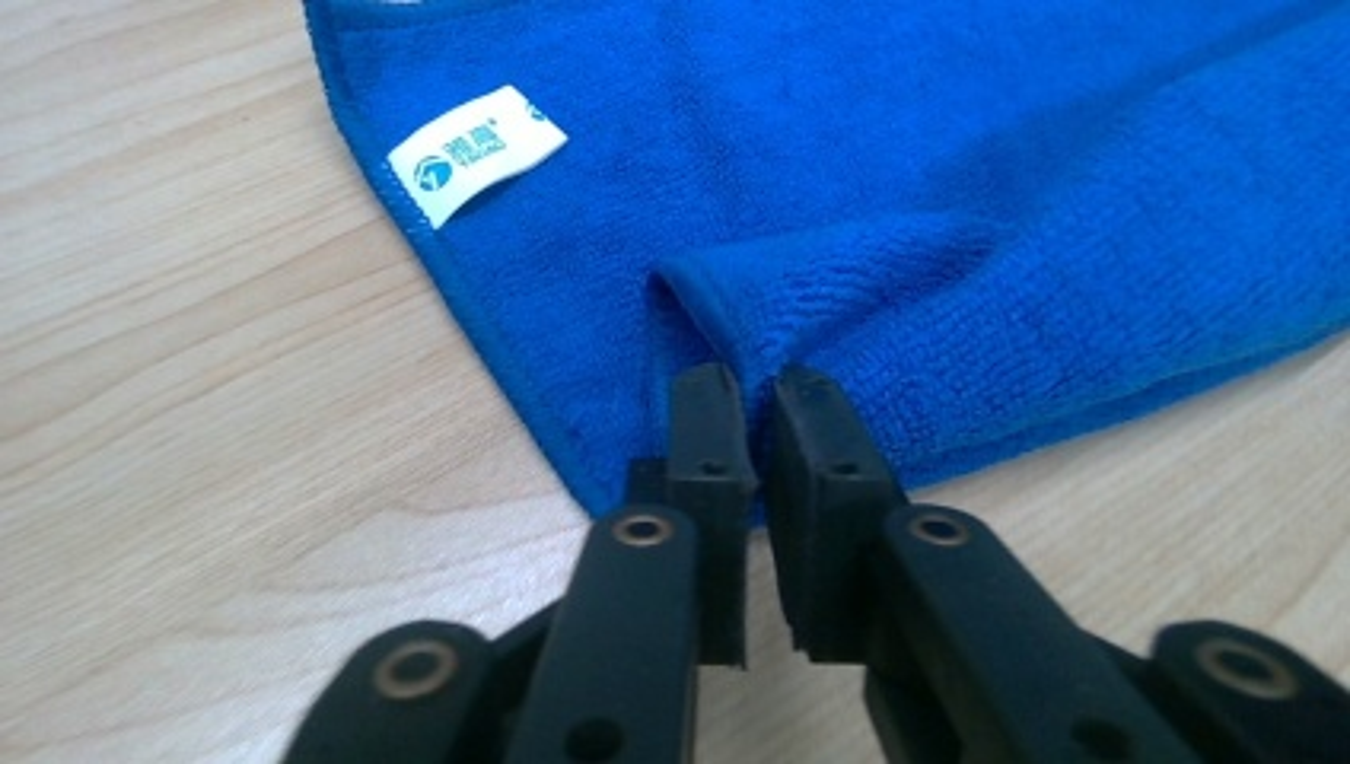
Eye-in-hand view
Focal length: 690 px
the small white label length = 0.034 m
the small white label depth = 0.150 m
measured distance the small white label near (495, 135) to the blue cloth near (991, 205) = 0.106 m
